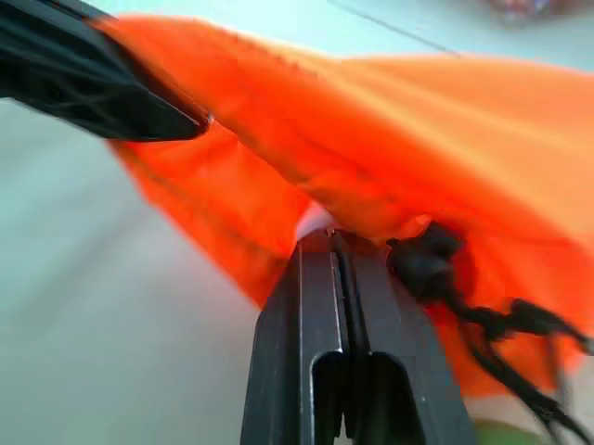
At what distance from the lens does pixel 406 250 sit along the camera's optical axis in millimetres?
82

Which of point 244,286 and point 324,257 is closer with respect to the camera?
point 324,257

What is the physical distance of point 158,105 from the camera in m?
0.094

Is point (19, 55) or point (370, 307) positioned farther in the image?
point (19, 55)

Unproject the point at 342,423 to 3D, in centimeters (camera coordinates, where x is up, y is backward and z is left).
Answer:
(-3.5, -6.4, -0.9)

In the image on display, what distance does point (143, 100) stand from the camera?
0.094 meters

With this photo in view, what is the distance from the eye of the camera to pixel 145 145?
4.79 inches

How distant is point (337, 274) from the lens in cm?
7.0

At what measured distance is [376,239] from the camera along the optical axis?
8.7 centimetres

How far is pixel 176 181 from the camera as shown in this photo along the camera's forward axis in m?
0.127

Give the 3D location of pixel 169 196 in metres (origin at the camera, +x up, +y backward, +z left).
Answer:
(0.009, -0.129, 0.043)

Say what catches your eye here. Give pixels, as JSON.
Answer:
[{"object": "black cord", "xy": [446, 268]}]

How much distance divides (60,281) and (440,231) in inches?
4.81

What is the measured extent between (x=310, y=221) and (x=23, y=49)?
82mm

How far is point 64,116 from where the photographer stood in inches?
4.20

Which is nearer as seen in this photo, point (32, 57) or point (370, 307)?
point (370, 307)

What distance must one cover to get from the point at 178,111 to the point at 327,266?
0.187 ft

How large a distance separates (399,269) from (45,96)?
0.104m
